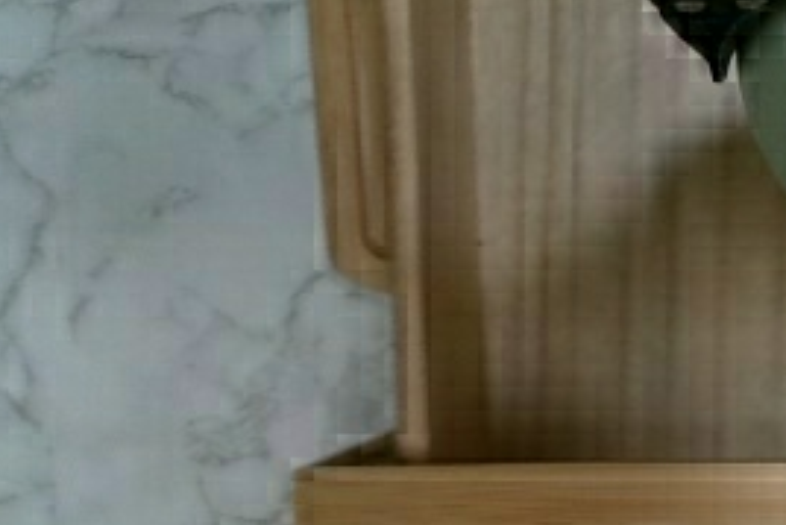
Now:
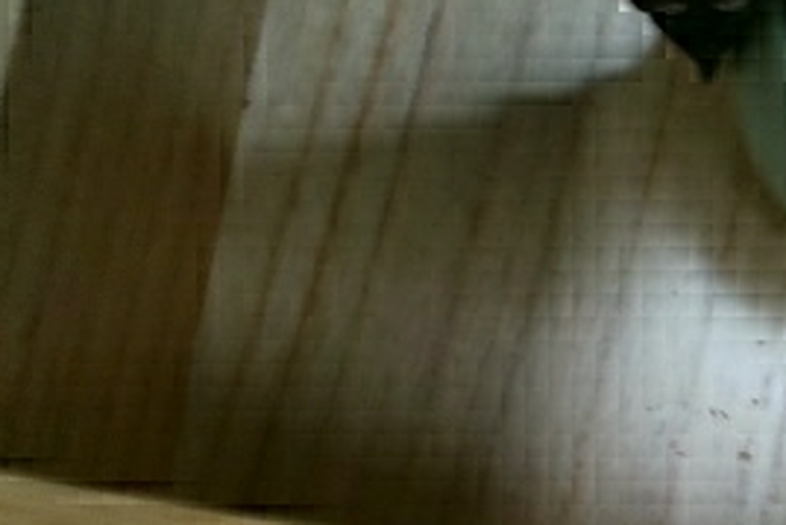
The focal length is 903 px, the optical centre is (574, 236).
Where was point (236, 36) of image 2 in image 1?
[469, 210]
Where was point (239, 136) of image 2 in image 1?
[481, 263]
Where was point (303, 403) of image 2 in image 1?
[553, 408]
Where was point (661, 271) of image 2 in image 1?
[745, 287]
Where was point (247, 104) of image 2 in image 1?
[481, 243]
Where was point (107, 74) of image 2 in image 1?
[438, 270]
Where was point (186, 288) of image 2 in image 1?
[478, 358]
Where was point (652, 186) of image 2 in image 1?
[728, 236]
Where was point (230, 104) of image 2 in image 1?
[473, 248]
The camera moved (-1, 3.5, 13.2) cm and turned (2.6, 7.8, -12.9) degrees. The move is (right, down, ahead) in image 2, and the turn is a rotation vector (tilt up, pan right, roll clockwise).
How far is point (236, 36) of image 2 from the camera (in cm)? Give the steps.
Same point in image 1: (469, 210)
Lens distortion: small
With the camera's turn undone = (469, 210) rotated by (-2.6, -7.8, 12.9) degrees = (347, 213)
Shift in y = 213 - 36 = 177 px
Pixels from centre = 213 - 236 = -23 px
Depth = (focal length * move down - pixels from centre * move ahead) / shift = (903 * 3.5 - (-23) * 13.2) / 177 = (3160.5 - (-303.6)) / 177 = 3464.1 / 177 = 19.6 cm
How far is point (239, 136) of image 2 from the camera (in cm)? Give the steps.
Same point in image 1: (481, 263)
Lens distortion: small
With the camera's turn undone = (481, 263) rotated by (-2.6, -7.8, 12.9) degrees = (346, 269)
Shift in y = 269 - 136 = 133 px
Pixels from centre = 269 - 236 = 33 px
Depth = (focal length * move down - pixels from centre * move ahead) / shift = (903 * 3.5 - 33 * 13.2) / 133 = (3160.5 - 435.6) / 133 = 2724.9 / 133 = 20.5 cm
